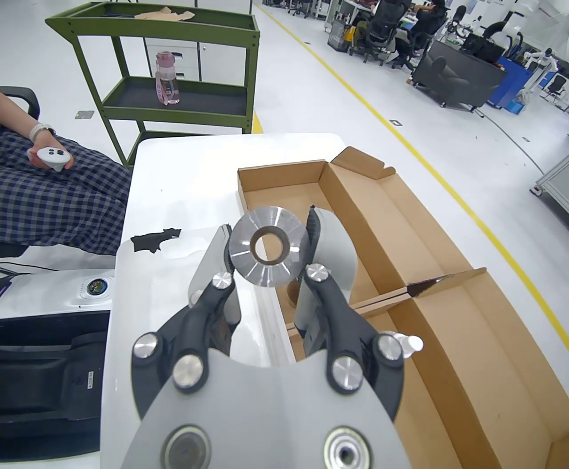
Is the spot at (x=313, y=257) farther from the camera than the spot at (x=360, y=74), or is it the other way around?
the spot at (x=360, y=74)
How far does the camera sit from the spot at (x=415, y=447)?
260 mm
Am I right that the spot at (x=144, y=380) is closer to the camera than the spot at (x=209, y=267), or not? (yes/no)
yes
